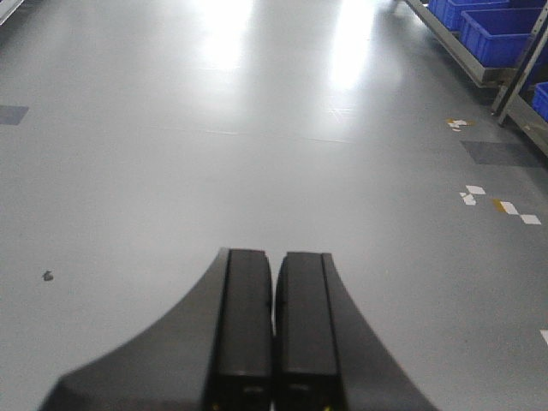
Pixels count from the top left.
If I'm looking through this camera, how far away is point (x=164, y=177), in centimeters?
162.7
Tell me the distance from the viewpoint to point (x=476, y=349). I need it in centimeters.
115.9
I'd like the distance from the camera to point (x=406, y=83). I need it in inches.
99.4
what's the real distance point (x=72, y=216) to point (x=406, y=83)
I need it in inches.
78.1
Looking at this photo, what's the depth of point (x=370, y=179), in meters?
1.753
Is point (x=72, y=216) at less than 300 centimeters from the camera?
Yes
